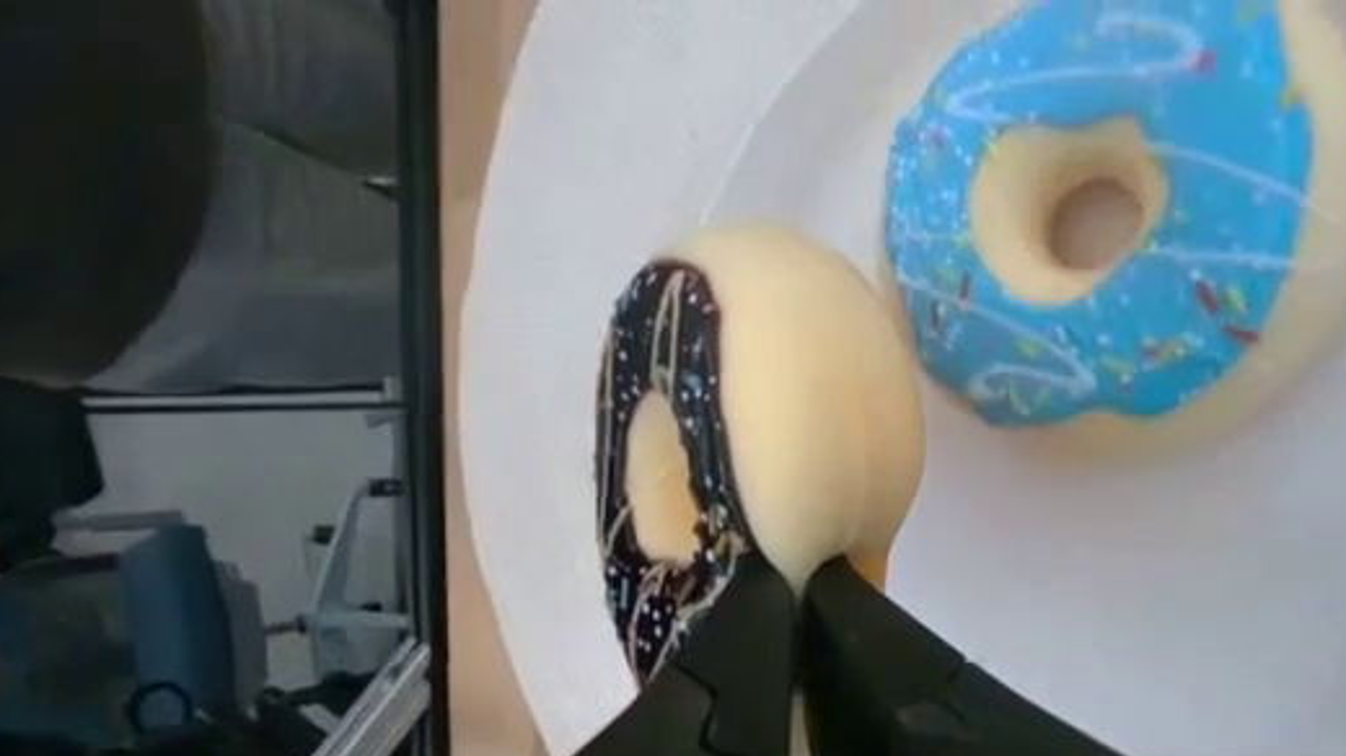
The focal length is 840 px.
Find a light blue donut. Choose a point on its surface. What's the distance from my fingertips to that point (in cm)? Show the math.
Where the fingertips would meet: pixel (797, 608), depth ≈ 10.9 cm
Light blue donut: pixel (1171, 63), depth ≈ 12.5 cm
Forward = object depth - fingertip depth = 12.5 - 10.9 = 1.6 cm
Right of the fingertips ≈ 5.8 cm
Down from the fingertips ≈ -7.9 cm
Straight-line distance = √(forward² + right² + down²) = √(1.6² + 5.8² + (-7.9)²) = 9.9 cm
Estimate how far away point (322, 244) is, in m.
0.672
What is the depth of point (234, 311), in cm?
63.8
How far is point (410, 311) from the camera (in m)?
0.353
